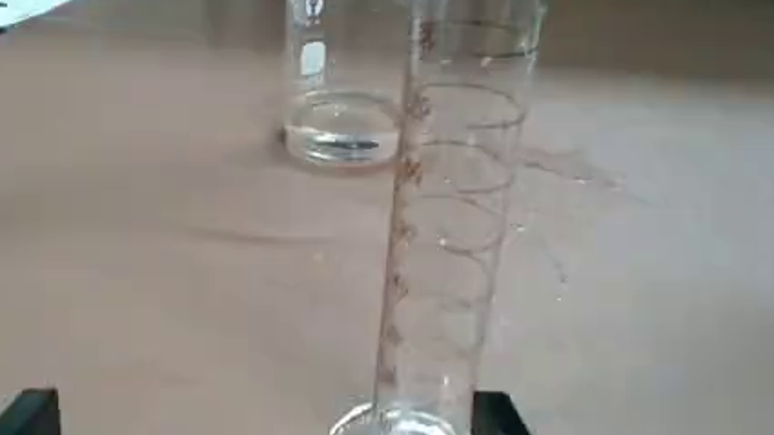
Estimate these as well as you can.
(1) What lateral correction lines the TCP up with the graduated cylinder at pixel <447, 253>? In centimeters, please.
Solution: right: 4
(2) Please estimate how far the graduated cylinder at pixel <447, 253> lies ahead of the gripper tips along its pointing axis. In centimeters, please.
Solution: 2
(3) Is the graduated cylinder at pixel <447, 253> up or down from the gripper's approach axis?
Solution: up
